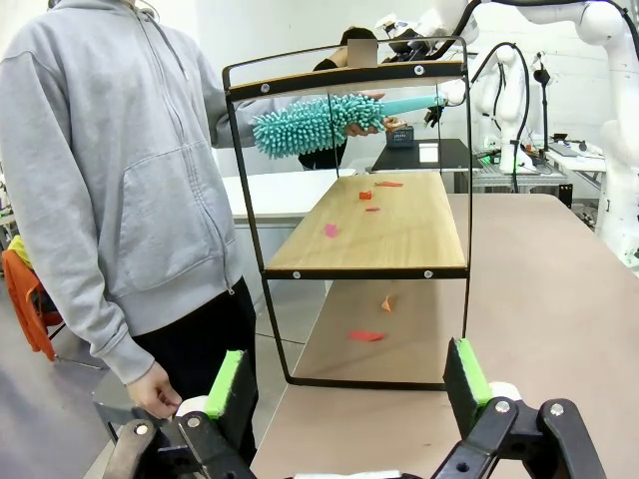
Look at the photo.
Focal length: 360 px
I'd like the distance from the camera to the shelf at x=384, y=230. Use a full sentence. The camera is separated from the shelf at x=384, y=230 by 41.2 cm.
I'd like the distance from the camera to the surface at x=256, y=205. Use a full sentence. The camera is separated from the surface at x=256, y=205 by 120.5 cm.
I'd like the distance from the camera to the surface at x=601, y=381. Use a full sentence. The camera is separated from the surface at x=601, y=381 by 32.2 cm.
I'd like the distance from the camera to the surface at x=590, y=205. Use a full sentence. The camera is separated from the surface at x=590, y=205 by 321.6 cm.
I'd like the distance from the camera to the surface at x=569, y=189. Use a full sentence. The camera is separated from the surface at x=569, y=189 by 166.8 cm.
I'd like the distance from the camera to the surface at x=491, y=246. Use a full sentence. The camera is separated from the surface at x=491, y=246 by 69.2 cm.
